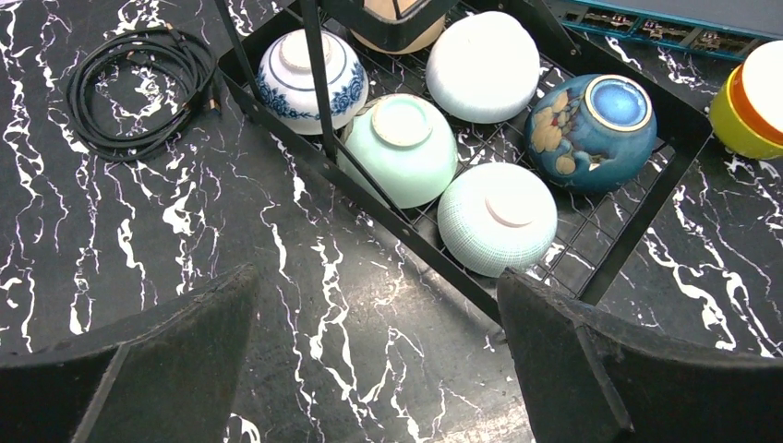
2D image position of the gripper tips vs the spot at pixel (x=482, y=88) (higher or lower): Lower
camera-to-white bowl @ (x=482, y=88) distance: 38.6 centimetres
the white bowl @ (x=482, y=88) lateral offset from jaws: Right: 9.7 centimetres
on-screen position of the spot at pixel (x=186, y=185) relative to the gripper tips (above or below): Above
